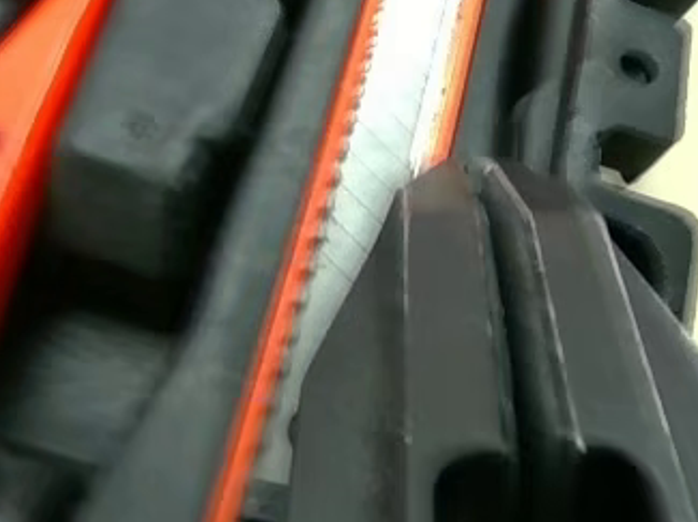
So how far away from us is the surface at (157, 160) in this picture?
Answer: about 9.3cm
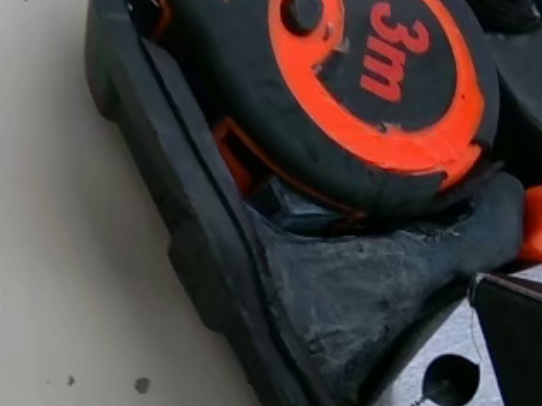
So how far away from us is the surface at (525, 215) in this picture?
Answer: about 14.2cm
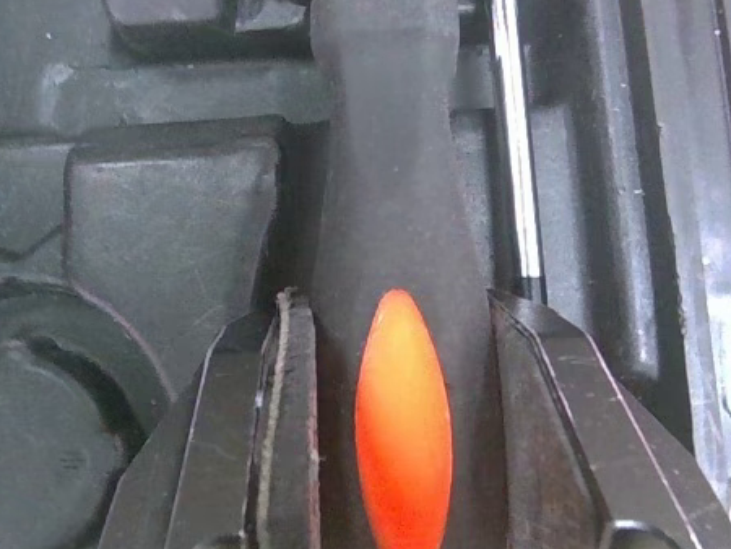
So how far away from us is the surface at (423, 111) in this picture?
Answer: about 8.6cm
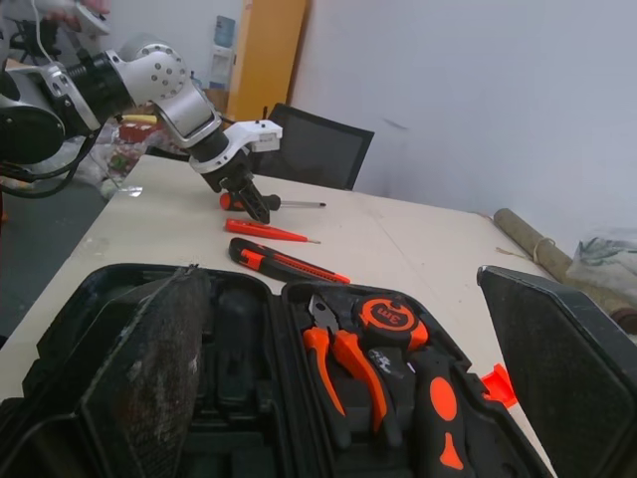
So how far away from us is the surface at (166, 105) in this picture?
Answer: about 41.0cm
